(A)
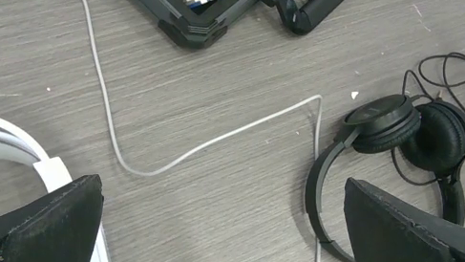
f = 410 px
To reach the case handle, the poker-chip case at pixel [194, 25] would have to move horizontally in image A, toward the right.
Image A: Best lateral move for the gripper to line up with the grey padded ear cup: right.
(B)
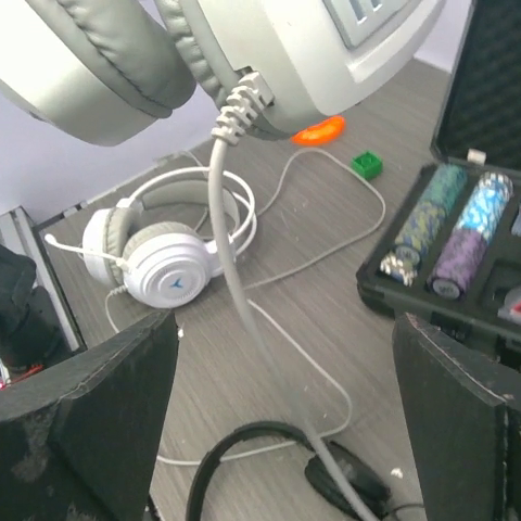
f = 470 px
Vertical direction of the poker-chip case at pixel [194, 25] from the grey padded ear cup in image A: up
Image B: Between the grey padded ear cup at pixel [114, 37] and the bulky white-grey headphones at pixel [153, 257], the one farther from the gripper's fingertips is the bulky white-grey headphones.
